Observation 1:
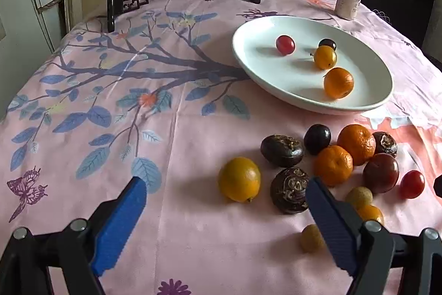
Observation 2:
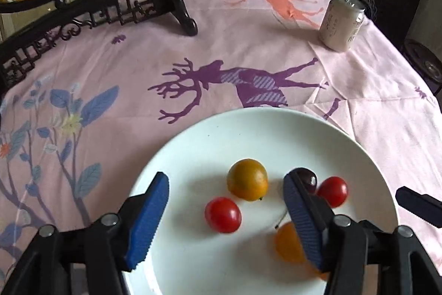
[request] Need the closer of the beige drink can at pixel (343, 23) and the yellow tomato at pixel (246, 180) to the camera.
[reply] the yellow tomato
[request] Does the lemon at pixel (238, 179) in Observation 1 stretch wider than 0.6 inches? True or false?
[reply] true
